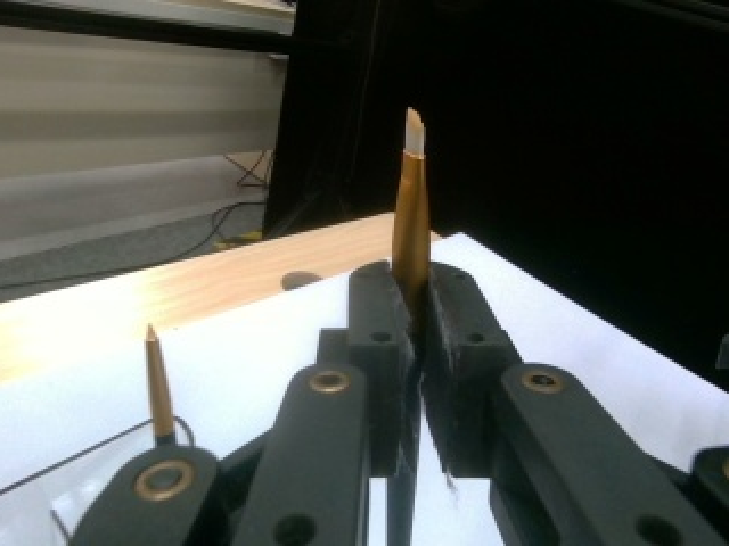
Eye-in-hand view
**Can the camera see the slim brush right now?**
yes

